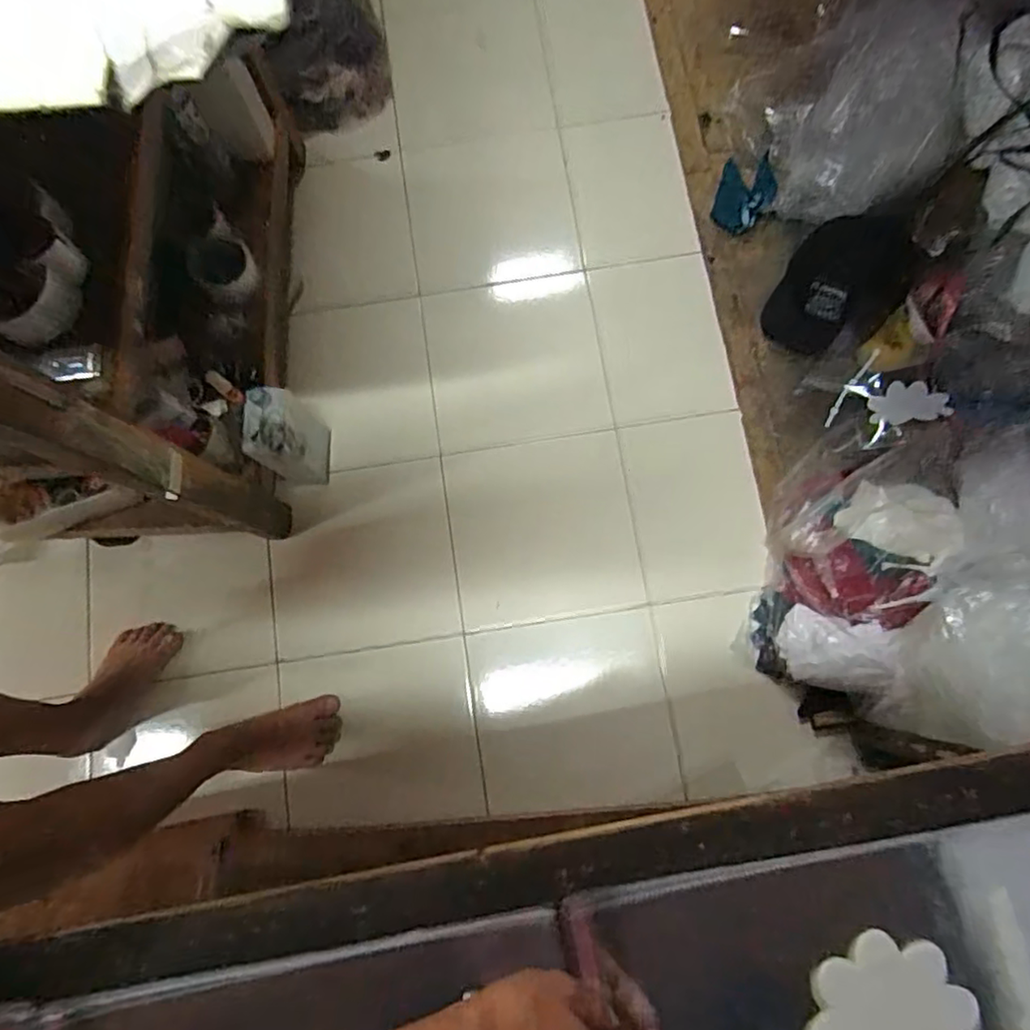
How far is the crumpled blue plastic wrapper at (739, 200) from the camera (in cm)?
108.2
